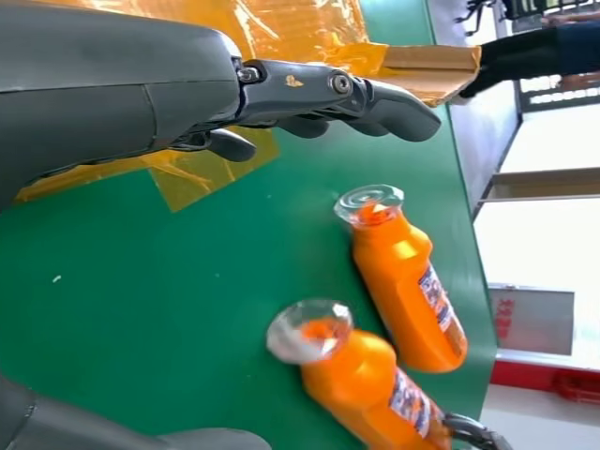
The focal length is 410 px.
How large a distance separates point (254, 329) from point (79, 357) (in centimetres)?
10.8

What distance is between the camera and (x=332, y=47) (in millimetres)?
323

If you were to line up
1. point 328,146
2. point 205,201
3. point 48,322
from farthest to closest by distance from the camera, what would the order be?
point 328,146 → point 205,201 → point 48,322

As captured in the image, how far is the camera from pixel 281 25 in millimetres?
282

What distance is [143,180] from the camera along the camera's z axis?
21.3 centimetres

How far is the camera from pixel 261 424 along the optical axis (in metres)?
0.263

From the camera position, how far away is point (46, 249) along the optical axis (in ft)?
0.579

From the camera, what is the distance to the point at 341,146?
357 mm

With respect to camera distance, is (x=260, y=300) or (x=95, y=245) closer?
(x=95, y=245)

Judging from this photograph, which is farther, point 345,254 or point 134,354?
point 345,254

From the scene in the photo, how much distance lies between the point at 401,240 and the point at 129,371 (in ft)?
0.734

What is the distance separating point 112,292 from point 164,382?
56 millimetres

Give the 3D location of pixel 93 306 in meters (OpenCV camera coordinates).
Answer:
(-0.096, 0.038, 0.190)

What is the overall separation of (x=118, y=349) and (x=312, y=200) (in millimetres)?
176

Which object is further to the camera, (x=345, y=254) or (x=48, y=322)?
(x=345, y=254)

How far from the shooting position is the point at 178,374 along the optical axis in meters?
0.221

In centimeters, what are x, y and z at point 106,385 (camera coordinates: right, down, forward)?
(-9.1, 7.5, 19.1)

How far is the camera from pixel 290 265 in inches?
11.60

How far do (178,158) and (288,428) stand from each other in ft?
0.643

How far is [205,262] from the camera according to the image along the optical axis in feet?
0.787

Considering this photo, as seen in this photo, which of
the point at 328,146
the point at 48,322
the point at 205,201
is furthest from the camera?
the point at 328,146

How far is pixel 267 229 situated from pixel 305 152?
0.075 m

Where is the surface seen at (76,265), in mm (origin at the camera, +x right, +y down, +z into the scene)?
(-101, 18, 185)
